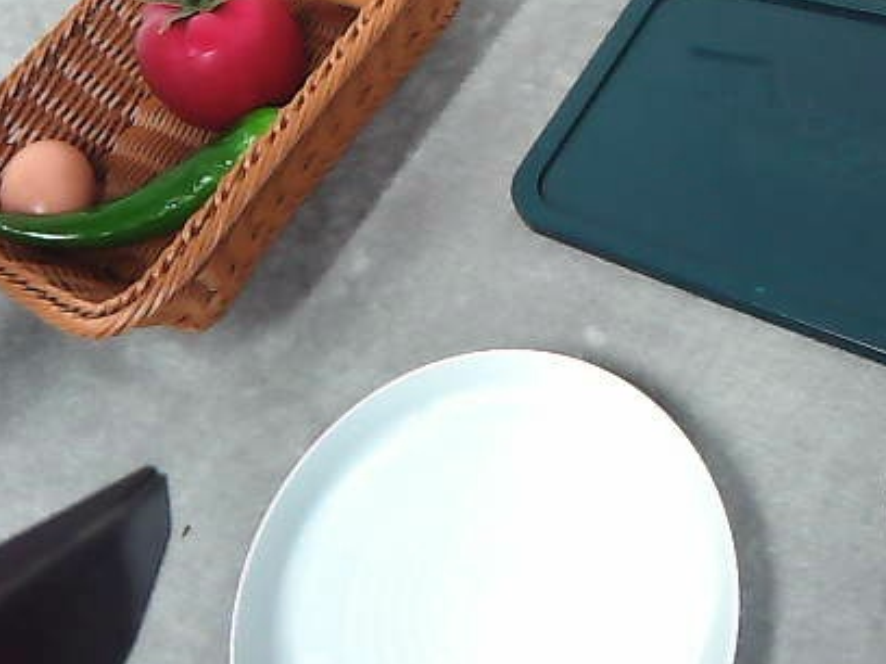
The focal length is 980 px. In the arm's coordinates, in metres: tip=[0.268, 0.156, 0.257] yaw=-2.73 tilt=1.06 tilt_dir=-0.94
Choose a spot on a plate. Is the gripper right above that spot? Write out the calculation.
Plate: at (491, 589)
Spot straight below the gripper: below the picture
Gap right in the picture ≈ -0.093 m
Gap up in the picture ≈ 0.068 m
Picture right, in the arm's axes = (cos(yaw), sin(yaw)) = (cos(-2.73), sin(-2.73)) = (-0.916, -0.400)
Picture up, in the arm's axes = (-sin(yaw), cos(yaw)) = (0.400, -0.916)
Move = gap right * picture right + gap up * picture up = -0.093 * (-0.916, -0.400) + 0.068 * (0.400, -0.916) = (0.112, -0.025) m
New position = tip + move = (0.268, 0.156) + (0.112, -0.025) = (0.380, 0.131) m
Distance to move = sqrt(0.112^2 + (-0.025)^2) = 0.115 m
Lined up (within 0.02 m)? 0.115 >= 0.02, so no
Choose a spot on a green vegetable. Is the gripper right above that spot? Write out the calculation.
Green vegetable: at (161, 205)
Spot straight below the gripper: below the picture
Gap right in the picture ≈ -0.246 m
Gap up in the picture ≈ 0.249 m
Picture right, in the arm's axes = (cos(yaw), sin(yaw)) = (cos(-2.73), sin(-2.73)) = (-0.916, -0.400)
Picture up, in the arm's axes = (-sin(yaw), cos(yaw)) = (0.400, -0.916)
Move = gap right * picture right + gap up * picture up = -0.246 * (-0.916, -0.400) + 0.249 * (0.400, -0.916) = (0.325, -0.130) m
New position = tip + move = (0.268, 0.156) + (0.325, -0.130) = (0.593, 0.026) m
Distance to move = sqrt(0.325^2 + (-0.130)^2) = 0.350 m
Lined up (within 0.02 m)? 0.350 >= 0.02, so no
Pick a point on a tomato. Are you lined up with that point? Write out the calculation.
Tomato: at (220, 46)
Spot straight below the gripper: below the picture
Gap right in the picture ≈ -0.200 m
Gap up in the picture ≈ 0.301 m
Picture right, in the arm's axes = (cos(yaw), sin(yaw)) = (cos(-2.73), sin(-2.73)) = (-0.916, -0.400)
Picture up, in the arm's axes = (-sin(yaw), cos(yaw)) = (0.400, -0.916)
Move = gap right * picture right + gap up * picture up = -0.200 * (-0.916, -0.400) + 0.301 * (0.400, -0.916) = (0.304, -0.196) m
New position = tip + move = (0.268, 0.156) + (0.304, -0.196) = (0.572, -0.040) m
Distance to move = sqrt(0.304^2 + (-0.196)^2) = 0.362 m
Lined up (within 0.02 m)? 0.362 >= 0.02, so no
